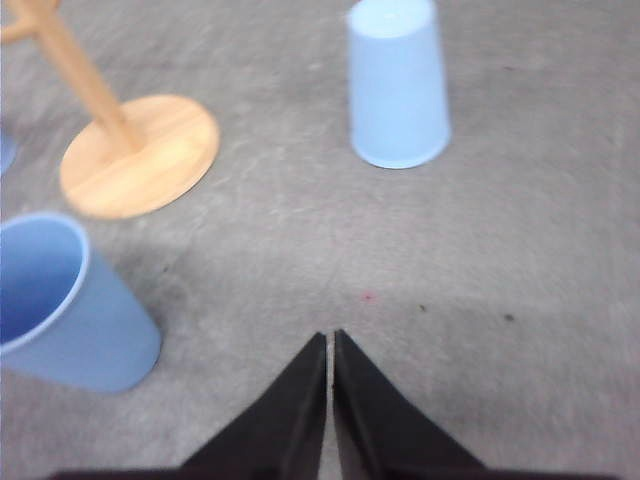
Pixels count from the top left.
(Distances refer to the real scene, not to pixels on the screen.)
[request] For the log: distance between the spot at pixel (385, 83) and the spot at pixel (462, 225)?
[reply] It's about 11.5 cm.
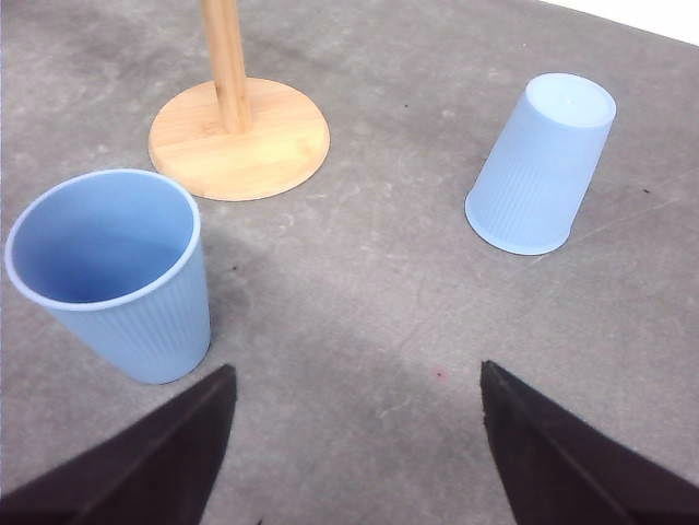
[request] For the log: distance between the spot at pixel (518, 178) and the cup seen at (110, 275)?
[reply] It's about 26.3 cm.
